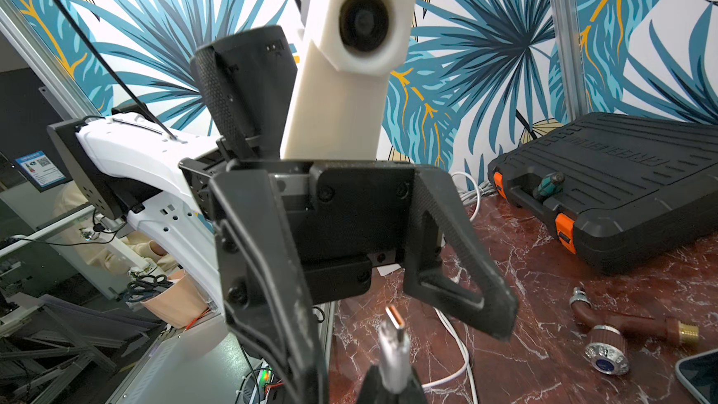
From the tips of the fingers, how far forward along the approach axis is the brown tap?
The along-axis distance from the fingertips to the brown tap works out to 0.167 m.
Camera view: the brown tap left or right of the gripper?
The brown tap lies to the gripper's right.
